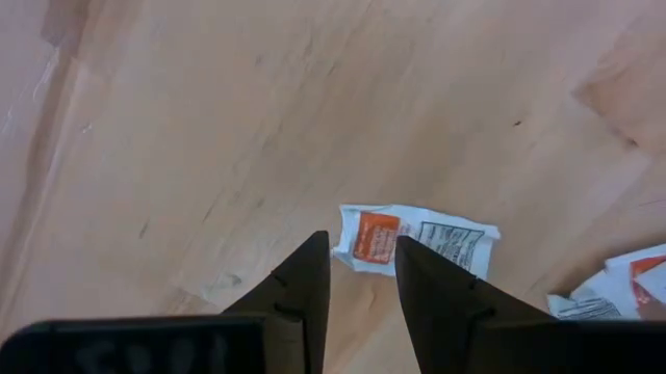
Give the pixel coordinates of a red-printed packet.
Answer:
[423, 238]

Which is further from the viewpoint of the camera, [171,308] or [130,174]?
[171,308]

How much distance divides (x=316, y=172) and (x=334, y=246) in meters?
0.03

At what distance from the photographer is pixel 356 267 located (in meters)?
0.14

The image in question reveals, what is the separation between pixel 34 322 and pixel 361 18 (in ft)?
0.59

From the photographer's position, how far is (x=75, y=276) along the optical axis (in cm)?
13.4

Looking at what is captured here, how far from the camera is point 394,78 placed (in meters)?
0.11

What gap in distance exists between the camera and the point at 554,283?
141mm

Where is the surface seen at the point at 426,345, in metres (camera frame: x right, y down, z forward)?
(0.022, 0.038, 0.082)

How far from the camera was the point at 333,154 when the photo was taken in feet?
0.39

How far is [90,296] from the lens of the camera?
0.14 meters

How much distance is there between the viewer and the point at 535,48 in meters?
0.11

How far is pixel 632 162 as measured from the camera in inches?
4.87

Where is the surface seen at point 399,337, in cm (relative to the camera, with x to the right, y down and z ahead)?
(2.8, 6.5, 14.8)

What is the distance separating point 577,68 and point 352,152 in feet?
0.26

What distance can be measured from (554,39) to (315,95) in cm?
8.0

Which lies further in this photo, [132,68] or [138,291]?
[138,291]
